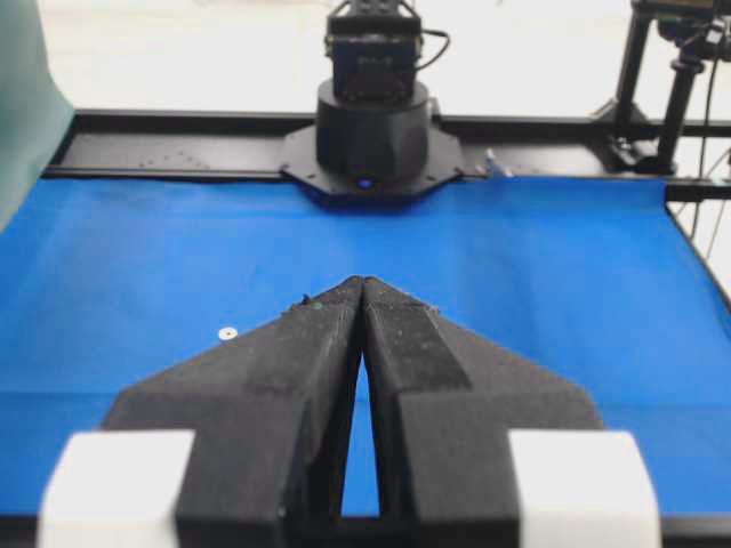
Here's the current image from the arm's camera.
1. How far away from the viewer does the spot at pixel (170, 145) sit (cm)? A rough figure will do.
81 cm
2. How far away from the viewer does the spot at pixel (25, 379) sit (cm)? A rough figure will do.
50 cm
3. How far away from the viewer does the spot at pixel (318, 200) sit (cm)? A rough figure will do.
71 cm
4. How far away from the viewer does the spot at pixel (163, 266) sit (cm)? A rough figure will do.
62 cm
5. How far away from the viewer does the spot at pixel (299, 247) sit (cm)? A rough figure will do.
65 cm
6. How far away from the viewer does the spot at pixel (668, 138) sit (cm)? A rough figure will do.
82 cm
